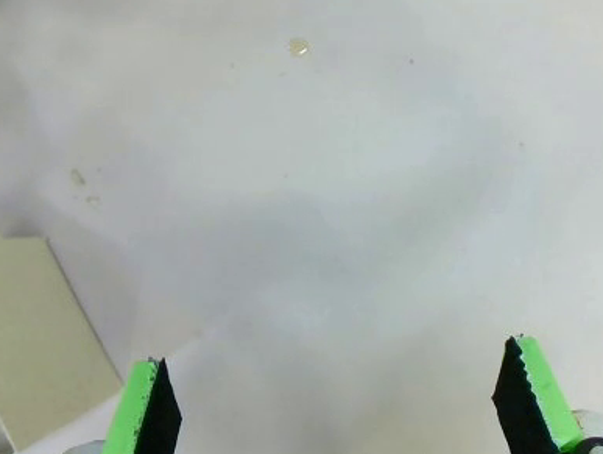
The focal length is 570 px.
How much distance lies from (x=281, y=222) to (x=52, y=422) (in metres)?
0.123

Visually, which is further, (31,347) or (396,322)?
(396,322)

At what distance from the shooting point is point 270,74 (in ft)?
0.800

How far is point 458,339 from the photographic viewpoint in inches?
8.97

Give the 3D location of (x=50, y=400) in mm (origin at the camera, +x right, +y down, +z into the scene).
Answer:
(-94, 65, 192)

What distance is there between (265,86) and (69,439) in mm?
192

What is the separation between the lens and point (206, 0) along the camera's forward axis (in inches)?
9.84

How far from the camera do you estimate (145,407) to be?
11.5 cm

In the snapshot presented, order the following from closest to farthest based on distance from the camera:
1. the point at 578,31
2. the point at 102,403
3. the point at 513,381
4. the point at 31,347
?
the point at 513,381 → the point at 31,347 → the point at 578,31 → the point at 102,403

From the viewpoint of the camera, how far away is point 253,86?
9.63 inches

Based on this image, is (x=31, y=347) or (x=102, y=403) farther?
(x=102, y=403)

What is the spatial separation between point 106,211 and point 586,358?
22.5 centimetres

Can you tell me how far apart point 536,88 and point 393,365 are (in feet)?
0.442

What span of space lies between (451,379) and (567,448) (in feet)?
0.442

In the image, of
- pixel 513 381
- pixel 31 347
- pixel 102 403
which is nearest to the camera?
pixel 513 381

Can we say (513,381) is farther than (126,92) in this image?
No

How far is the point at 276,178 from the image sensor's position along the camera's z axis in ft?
0.792

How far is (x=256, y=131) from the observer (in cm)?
24.3

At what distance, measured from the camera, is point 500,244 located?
0.227 metres

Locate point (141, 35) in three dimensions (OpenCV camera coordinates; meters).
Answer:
(-0.077, -0.092, 0.254)

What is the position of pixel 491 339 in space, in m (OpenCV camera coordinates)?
(0.080, 0.047, 0.226)

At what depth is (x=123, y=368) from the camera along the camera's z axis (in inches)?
9.73

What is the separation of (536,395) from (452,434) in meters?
0.129
